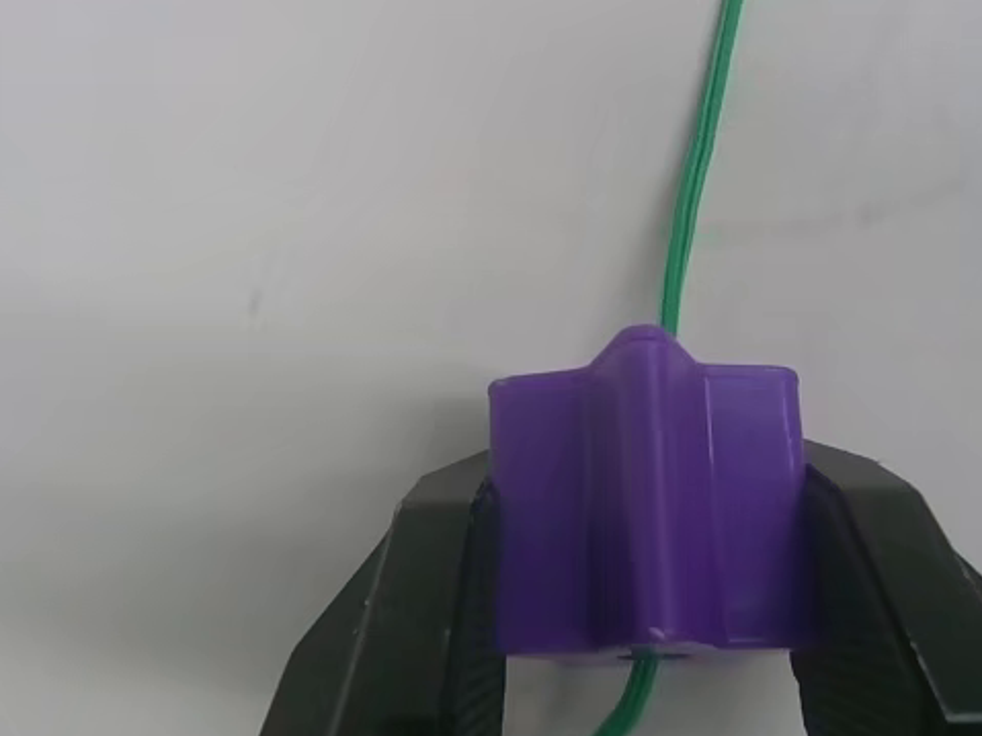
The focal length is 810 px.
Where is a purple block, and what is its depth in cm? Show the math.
Position in the image: (644, 464)
Opposite edges: (642, 326), (656, 650)
Apparent span = √((656 − 642)² + (650 − 326)²) = 324 px
True span ≈ 3.0 cm
Depth = focal length × true span / apparent span = 810 × 3.0 / 324 = 7.5 cm
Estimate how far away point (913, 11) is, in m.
0.125
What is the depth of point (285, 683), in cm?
6.5
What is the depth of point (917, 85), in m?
0.123
